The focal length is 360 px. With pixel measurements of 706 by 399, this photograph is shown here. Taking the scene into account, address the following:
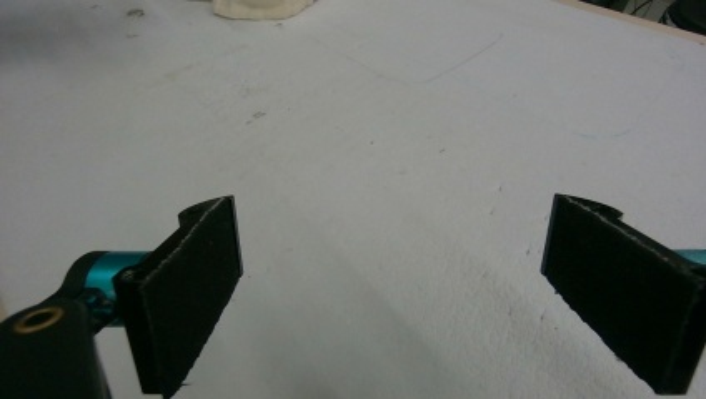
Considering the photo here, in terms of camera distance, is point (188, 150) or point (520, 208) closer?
point (520, 208)

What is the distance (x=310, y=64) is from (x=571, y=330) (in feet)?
0.840

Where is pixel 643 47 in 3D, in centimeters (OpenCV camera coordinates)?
(25.3, -13.2, 31.2)

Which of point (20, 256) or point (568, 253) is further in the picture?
point (20, 256)

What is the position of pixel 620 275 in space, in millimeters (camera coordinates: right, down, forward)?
(54, 15, 73)

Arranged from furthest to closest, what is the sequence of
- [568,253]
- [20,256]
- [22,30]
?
[22,30]
[20,256]
[568,253]

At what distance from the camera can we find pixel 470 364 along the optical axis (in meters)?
0.143

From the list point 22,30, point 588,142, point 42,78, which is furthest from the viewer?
point 22,30

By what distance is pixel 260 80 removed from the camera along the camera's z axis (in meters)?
0.282

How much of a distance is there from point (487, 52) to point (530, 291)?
0.739 feet

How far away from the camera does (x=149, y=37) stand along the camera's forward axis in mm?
334

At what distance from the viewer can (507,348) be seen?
14.7 cm

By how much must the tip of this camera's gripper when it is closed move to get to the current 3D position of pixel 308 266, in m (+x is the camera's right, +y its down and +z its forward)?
(-0.030, 0.026, 0.061)

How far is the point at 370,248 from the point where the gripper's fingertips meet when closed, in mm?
69

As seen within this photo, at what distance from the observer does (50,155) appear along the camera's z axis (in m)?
0.229

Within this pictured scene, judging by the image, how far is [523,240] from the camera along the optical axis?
182 millimetres

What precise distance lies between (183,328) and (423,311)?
11.0 centimetres

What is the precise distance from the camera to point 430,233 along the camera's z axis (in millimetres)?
185

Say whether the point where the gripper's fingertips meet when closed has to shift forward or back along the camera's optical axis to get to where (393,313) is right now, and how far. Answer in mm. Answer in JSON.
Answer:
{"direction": "forward", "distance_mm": 45}

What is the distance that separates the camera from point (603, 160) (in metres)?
0.219

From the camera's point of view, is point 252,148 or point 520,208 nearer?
point 520,208

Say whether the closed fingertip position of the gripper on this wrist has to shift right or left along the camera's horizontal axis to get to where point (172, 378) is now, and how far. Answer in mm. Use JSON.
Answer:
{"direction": "left", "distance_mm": 42}

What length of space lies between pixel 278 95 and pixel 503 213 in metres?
0.177

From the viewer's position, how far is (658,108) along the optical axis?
9.97 inches

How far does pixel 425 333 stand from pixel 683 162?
0.199 m

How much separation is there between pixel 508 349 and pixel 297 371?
0.086 metres

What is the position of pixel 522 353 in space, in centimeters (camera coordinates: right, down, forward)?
(6.9, 6.2, 14.5)
